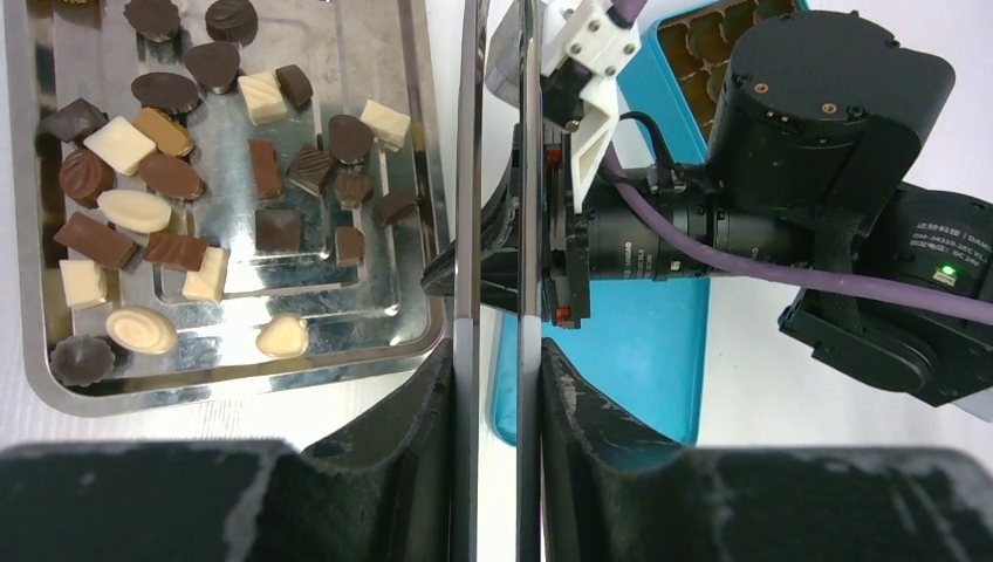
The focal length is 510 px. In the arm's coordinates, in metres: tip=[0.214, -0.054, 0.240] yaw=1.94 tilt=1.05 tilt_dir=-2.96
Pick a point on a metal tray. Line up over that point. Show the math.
Metal tray: pixel (353, 41)
Where the gripper would land: (402, 349)
Offset right in the picture ~ -0.043 m
Offset up in the picture ~ 0.231 m
Picture right, in the arm's axes = (cos(yaw), sin(yaw)) = (cos(1.94), sin(1.94)) = (-0.361, 0.933)
Picture up, in the arm's axes = (-sin(yaw), cos(yaw)) = (-0.933, -0.361)
Move = offset right * picture right + offset up * picture up = -0.043 * (-0.361, 0.933) + 0.231 * (-0.933, -0.361) = (-0.200, -0.124) m
Target = tip + move = (0.214, -0.054) + (-0.200, -0.124) = (0.014, -0.178) m
Length of the move = sqrt((-0.200)**2 + (-0.124)**2) = 0.235 m
Lined up before the move (within 0.02 m)? 0.235 >= 0.02, so no
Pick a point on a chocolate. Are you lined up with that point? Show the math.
Chocolate: pixel (84, 234)
Where the gripper would land: (402, 349)
Offset right in the picture ~ -0.191 m
Offset up in the picture ~ 0.068 m
Picture right, in the arm's axes = (cos(yaw), sin(yaw)) = (cos(1.94), sin(1.94)) = (-0.361, 0.933)
Picture up, in the arm's axes = (-sin(yaw), cos(yaw)) = (-0.933, -0.361)
Move = offset right * picture right + offset up * picture up = -0.191 * (-0.361, 0.933) + 0.068 * (-0.933, -0.361) = (0.006, -0.203) m
Target = tip + move = (0.214, -0.054) + (0.006, -0.203) = (0.220, -0.257) m
Length of the move = sqrt(0.006**2 + (-0.203)**2) = 0.203 m
Lined up (within 0.02 m)? 0.203 >= 0.02, so no
